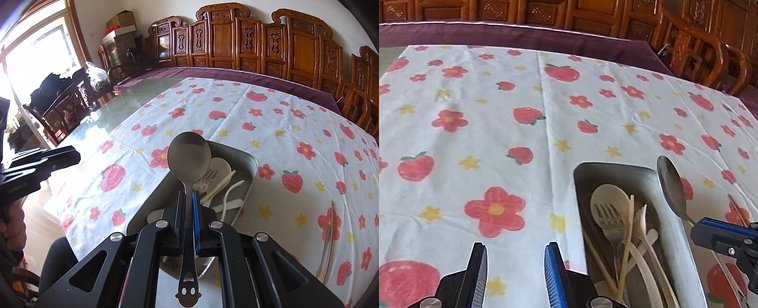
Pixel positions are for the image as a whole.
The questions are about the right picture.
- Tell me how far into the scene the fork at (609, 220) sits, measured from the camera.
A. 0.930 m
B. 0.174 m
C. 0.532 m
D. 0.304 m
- D. 0.304 m
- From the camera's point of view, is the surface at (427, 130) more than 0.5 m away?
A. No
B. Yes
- A. No
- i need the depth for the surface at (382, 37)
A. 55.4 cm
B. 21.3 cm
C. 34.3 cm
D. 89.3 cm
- D. 89.3 cm
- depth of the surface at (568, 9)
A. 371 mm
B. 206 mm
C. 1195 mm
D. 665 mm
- C. 1195 mm
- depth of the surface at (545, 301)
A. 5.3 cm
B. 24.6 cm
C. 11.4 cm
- B. 24.6 cm
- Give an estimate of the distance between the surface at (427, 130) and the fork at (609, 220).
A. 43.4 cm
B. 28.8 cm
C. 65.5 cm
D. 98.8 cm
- B. 28.8 cm
